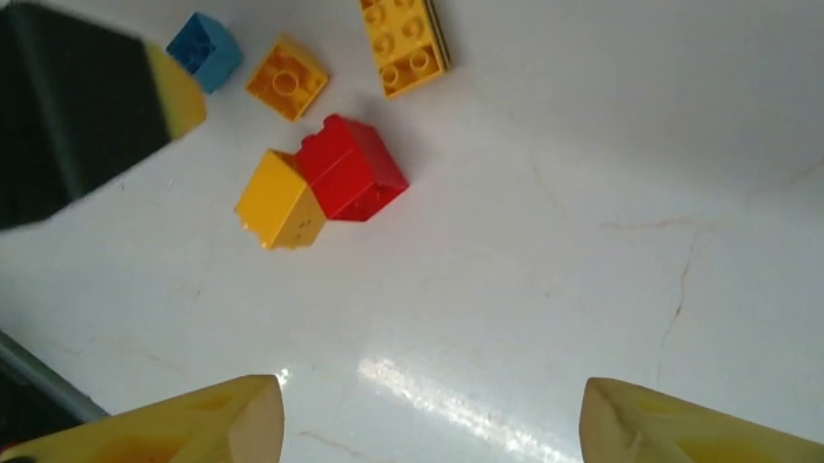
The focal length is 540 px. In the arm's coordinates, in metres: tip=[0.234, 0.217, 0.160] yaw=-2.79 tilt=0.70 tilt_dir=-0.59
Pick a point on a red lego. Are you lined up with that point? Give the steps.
Red lego: at (352, 174)
Where the gripper would land if lowered vertically: (586, 316)
Offset right in the picture ≈ -0.097 m
Offset up in the picture ≈ 0.061 m
Picture right, in the arm's axes = (cos(yaw), sin(yaw)) = (cos(-2.79), sin(-2.79)) = (-0.939, -0.344)
Picture up, in the arm's axes = (-sin(yaw), cos(yaw)) = (0.344, -0.939)
Move = offset right · picture right + offset up · picture up = -0.097 · (-0.939, -0.344) + 0.061 · (0.344, -0.939) = (0.112, -0.024) m
Goal = tip + move = (0.234, 0.217) + (0.112, -0.024) = (0.346, 0.193) m
Length of the move = √(0.112² + (-0.024)²) = 0.115 m
Lined up (within 0.02 m)? 0.115 ≥ 0.02, so no
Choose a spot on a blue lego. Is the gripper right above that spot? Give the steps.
Blue lego: at (204, 47)
Where the gripper would land if lowered vertically: (586, 316)
Offset right in the picture ≈ -0.214 m
Offset up in the picture ≈ 0.146 m
Picture right, in the arm's axes = (cos(yaw), sin(yaw)) = (cos(-2.79), sin(-2.79)) = (-0.939, -0.344)
Picture up, in the arm's axes = (-sin(yaw), cos(yaw)) = (0.344, -0.939)
Move = offset right · picture right + offset up · picture up = -0.214 · (-0.939, -0.344) + 0.146 · (0.344, -0.939) = (0.251, -0.063) m
Goal = tip + move = (0.234, 0.217) + (0.251, -0.063) = (0.485, 0.154) m
Length of the move = √(0.251² + (-0.063)²) = 0.259 m
Lined up (within 0.02 m)? 0.259 ≥ 0.02, so no
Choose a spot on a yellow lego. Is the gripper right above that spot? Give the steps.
Yellow lego: at (409, 54)
Where the gripper would land if lowered vertically: (586, 316)
Offset right in the picture ≈ -0.073 m
Offset up in the picture ≈ 0.116 m
Picture right, in the arm's axes = (cos(yaw), sin(yaw)) = (cos(-2.79), sin(-2.79)) = (-0.939, -0.344)
Picture up, in the arm's axes = (-sin(yaw), cos(yaw)) = (0.344, -0.939)
Move = offset right · picture right + offset up · picture up = -0.073 · (-0.939, -0.344) + 0.116 · (0.344, -0.939) = (0.108, -0.084) m
Goal = tip + move = (0.234, 0.217) + (0.108, -0.084) = (0.342, 0.133) m
Length of the move = √(0.108² + (-0.084)²) = 0.137 m
Lined up (within 0.02 m)? 0.137 ≥ 0.02, so no
